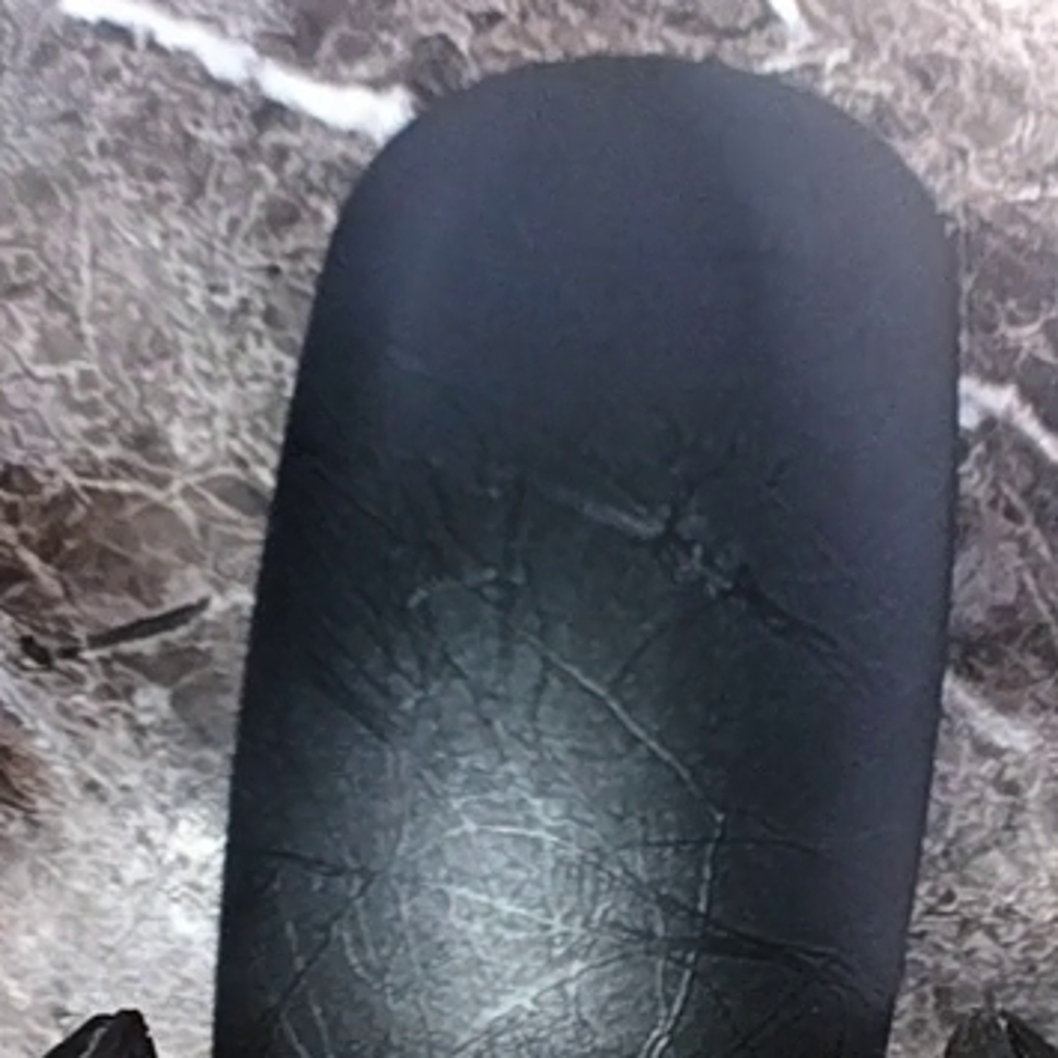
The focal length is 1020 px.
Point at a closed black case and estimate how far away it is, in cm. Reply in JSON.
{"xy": [591, 683], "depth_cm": 7.8}
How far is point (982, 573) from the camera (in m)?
0.113
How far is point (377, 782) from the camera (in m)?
0.080
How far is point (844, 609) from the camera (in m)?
0.078
